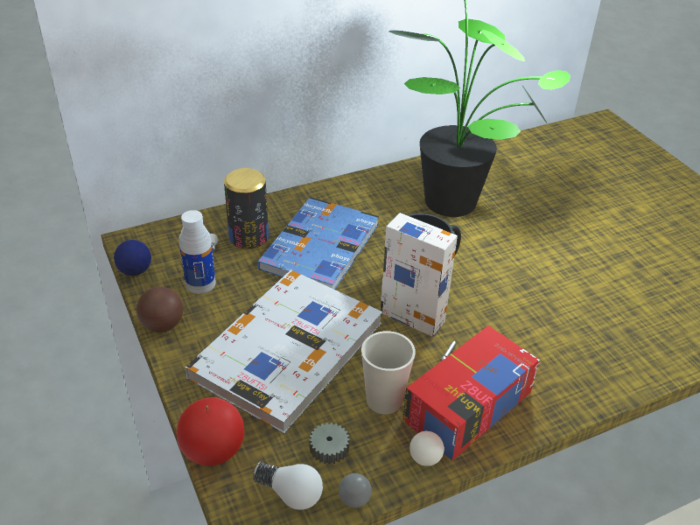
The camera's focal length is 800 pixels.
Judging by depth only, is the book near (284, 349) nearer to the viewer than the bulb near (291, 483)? No
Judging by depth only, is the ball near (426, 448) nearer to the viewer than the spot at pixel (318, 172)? Yes
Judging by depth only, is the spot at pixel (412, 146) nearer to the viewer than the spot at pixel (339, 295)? No
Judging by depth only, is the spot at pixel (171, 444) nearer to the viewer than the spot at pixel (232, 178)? No
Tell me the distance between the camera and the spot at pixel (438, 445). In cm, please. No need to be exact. 99 cm
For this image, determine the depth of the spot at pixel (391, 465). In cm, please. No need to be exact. 101 cm
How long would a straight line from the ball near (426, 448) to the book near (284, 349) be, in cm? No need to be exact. 26 cm
